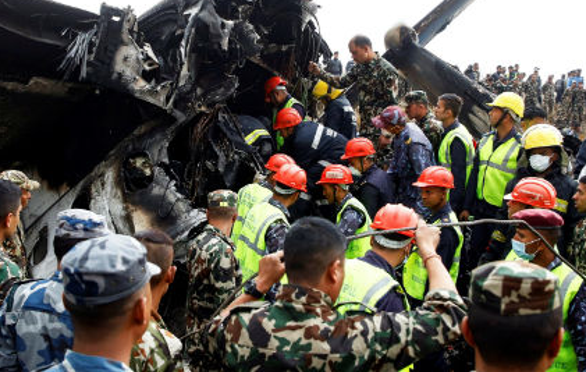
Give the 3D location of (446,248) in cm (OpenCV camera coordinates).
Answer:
(119, 49, 443)

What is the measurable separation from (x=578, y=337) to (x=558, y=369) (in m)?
0.23

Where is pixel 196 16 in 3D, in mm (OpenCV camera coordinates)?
(-961, -1693, 5608)

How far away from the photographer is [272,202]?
4.73m

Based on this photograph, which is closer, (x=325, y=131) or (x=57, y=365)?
(x=57, y=365)

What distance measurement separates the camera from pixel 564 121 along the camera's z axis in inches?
964

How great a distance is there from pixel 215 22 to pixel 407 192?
8.72 feet

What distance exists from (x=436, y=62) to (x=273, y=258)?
8.18 meters

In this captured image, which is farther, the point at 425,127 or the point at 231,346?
the point at 425,127

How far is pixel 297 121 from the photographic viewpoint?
7.22 m

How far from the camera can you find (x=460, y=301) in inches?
80.6

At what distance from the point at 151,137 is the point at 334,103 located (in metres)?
3.02

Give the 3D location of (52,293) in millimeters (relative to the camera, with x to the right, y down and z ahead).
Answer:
(-1007, 448, 2308)

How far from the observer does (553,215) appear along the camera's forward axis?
3323mm

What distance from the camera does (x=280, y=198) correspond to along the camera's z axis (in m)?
4.86

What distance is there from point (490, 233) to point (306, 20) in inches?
160

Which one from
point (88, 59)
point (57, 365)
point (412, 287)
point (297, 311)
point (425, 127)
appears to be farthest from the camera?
point (425, 127)

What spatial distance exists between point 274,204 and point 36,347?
2.62 metres

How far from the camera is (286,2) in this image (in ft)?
25.1

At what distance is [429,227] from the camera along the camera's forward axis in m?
2.49

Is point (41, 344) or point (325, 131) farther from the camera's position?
point (325, 131)

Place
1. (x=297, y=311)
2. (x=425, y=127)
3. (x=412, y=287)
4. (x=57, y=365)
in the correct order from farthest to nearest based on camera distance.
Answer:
(x=425, y=127) > (x=412, y=287) > (x=297, y=311) > (x=57, y=365)

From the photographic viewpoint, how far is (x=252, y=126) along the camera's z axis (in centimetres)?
722
